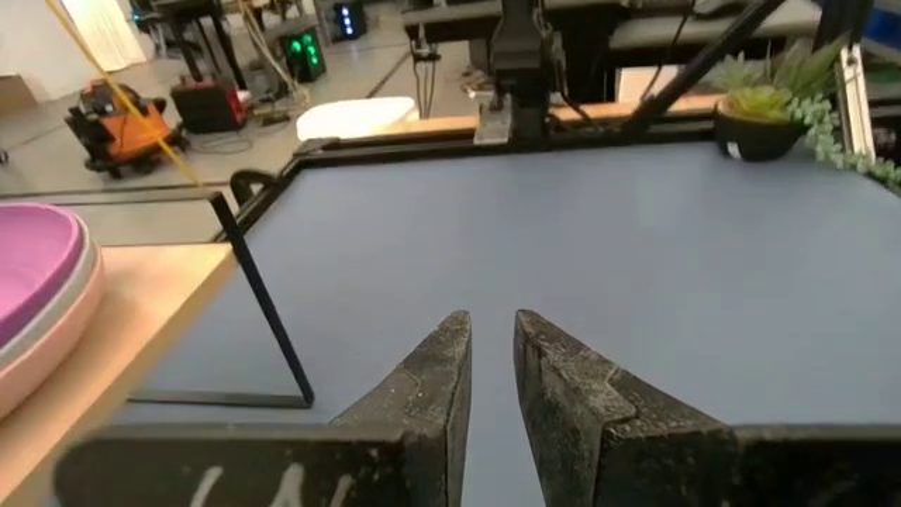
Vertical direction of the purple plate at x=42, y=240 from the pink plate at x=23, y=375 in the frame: up
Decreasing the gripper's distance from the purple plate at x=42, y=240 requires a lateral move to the left.
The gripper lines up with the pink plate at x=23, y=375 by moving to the left.
